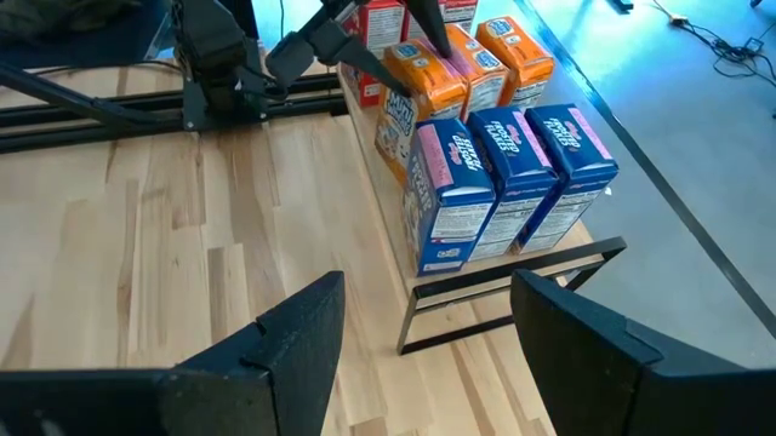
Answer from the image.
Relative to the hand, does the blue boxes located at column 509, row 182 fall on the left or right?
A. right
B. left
A
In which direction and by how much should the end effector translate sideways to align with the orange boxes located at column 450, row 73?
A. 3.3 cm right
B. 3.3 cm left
A
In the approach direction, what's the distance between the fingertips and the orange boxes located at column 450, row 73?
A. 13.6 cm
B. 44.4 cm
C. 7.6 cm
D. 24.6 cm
D
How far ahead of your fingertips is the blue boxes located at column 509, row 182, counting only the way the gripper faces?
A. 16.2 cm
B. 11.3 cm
A
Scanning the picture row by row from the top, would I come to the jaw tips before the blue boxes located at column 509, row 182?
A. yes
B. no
B
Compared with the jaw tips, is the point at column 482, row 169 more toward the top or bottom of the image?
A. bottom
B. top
B
